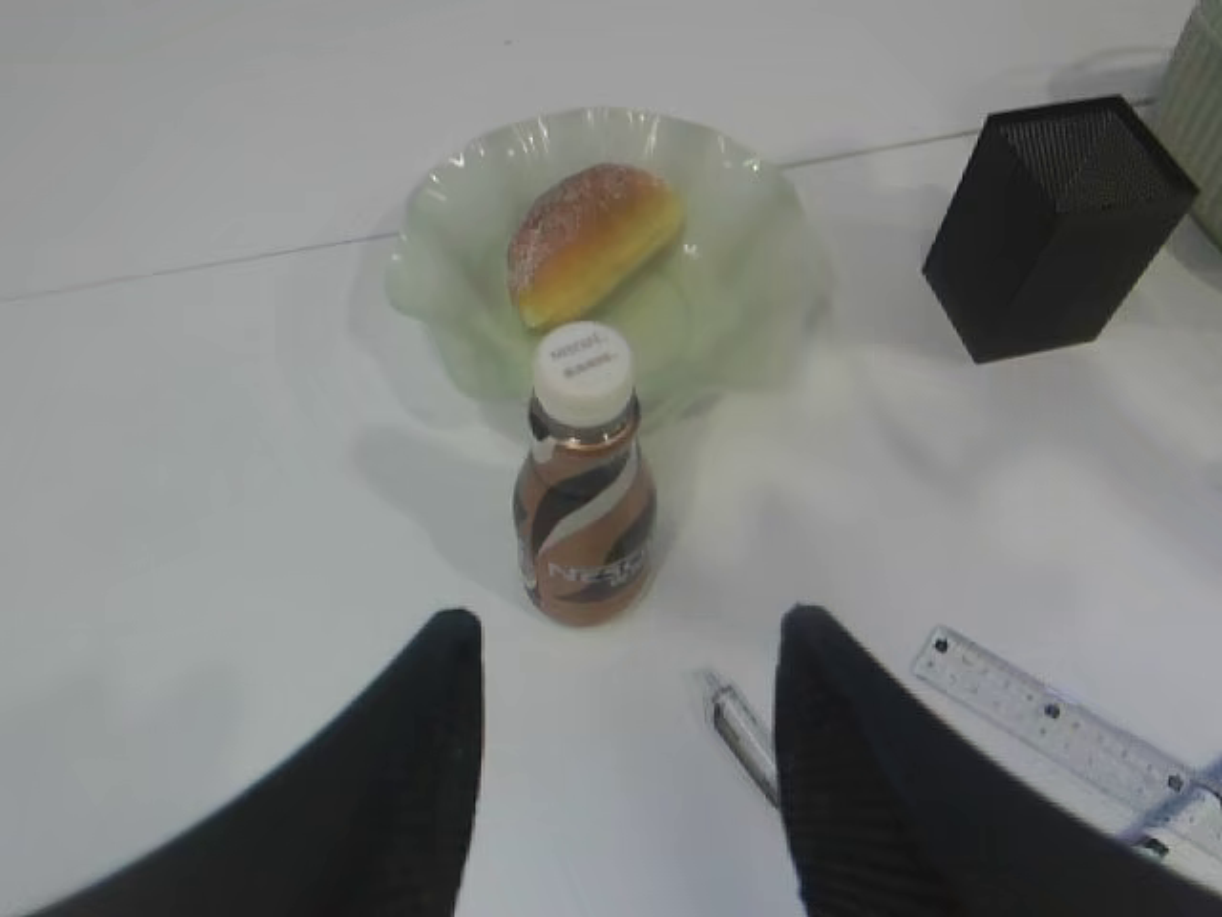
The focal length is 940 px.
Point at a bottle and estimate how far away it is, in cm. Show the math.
Position in the image: (583, 495)
Endpoints: (520, 472), (650, 472)
Size in pixels = 650 - 520 = 130 px
Physical size: about 4.8 cm
Depth = focal length * physical size / size in pixels = 940 * 4.8 / 130 = 34.7 cm
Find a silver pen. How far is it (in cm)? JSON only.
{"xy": [732, 717], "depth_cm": 38.8}
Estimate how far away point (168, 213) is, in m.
0.552
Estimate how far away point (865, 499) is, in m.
0.457
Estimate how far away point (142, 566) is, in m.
0.429
